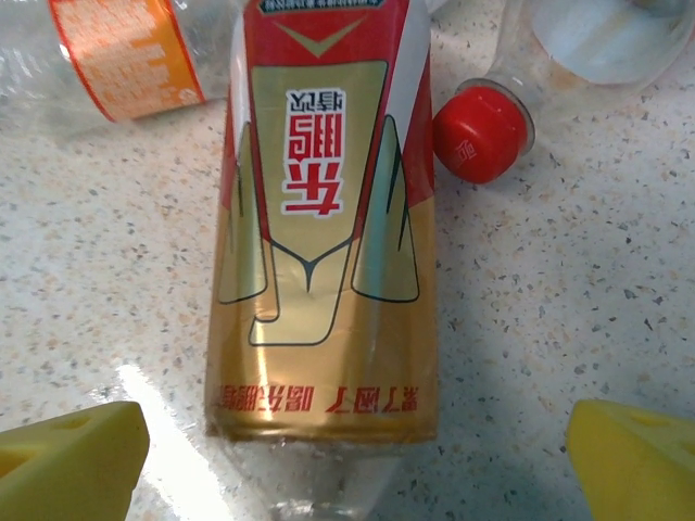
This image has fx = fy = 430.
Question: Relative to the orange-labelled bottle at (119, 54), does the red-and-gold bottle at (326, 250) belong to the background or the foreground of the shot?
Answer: the foreground

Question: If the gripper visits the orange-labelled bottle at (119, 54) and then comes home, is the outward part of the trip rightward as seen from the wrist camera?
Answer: no

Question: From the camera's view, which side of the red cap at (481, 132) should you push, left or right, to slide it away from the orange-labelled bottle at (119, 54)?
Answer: left

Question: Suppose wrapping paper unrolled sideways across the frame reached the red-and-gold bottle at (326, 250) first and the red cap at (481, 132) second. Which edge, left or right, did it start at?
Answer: left

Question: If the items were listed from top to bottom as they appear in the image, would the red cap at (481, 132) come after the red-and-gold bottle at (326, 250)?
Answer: no

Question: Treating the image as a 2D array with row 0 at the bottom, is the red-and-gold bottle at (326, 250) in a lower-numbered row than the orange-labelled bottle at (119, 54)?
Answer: yes

